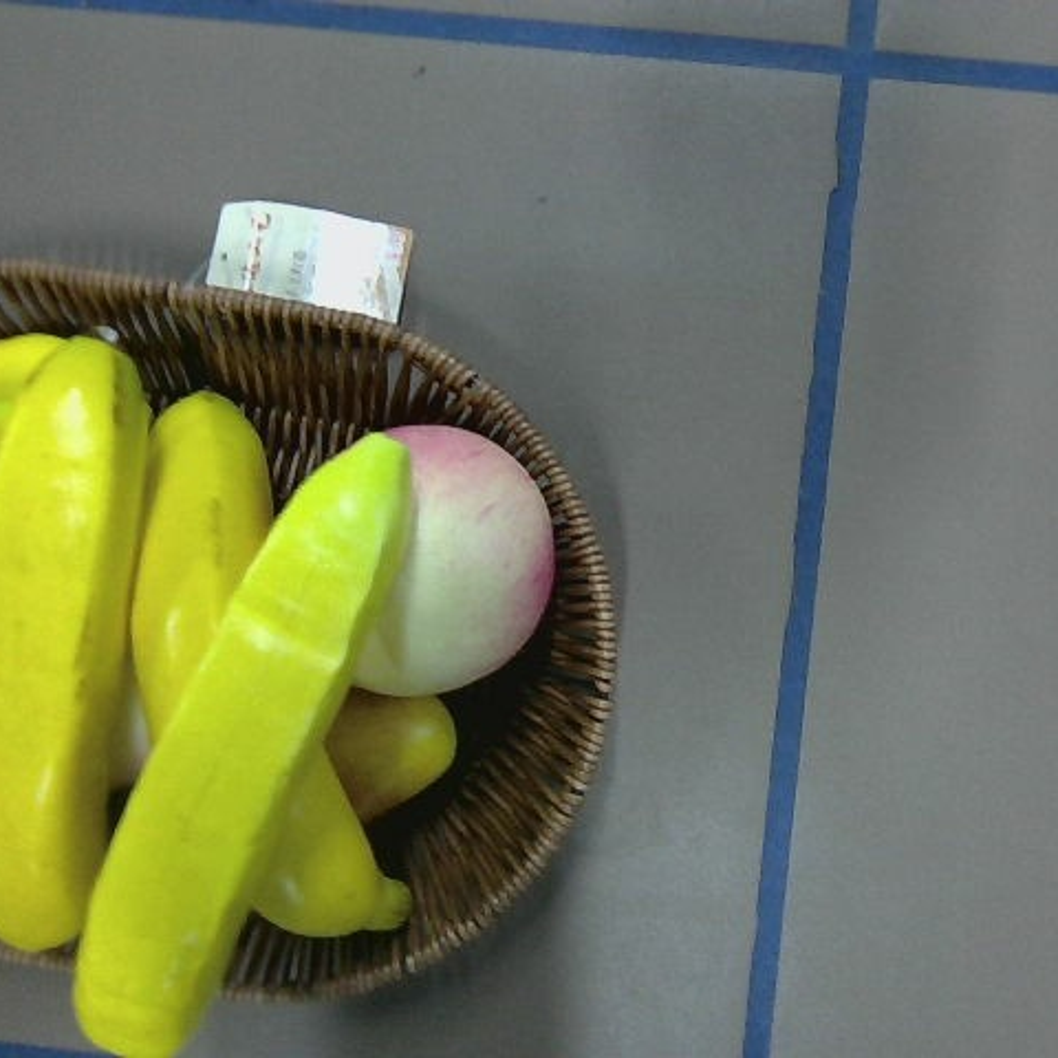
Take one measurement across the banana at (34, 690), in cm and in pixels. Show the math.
True size ≈ 17.4 cm
Opposite edges: (7, 942), (73, 340)
Apparent size = √((73 − 7)² + (942 − 340)²) = 606 px
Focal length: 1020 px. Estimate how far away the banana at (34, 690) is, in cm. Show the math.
Distance = focal length × true size / apparent size = 1020 × 17.4 / 606 = 29.3 cm
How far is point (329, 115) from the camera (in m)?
0.375
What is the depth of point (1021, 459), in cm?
36.9
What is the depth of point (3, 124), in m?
0.379
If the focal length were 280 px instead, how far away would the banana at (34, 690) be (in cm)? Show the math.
Distance = focal length × true size / apparent size = 280 × 17.4 / 606 = 8.0 cm
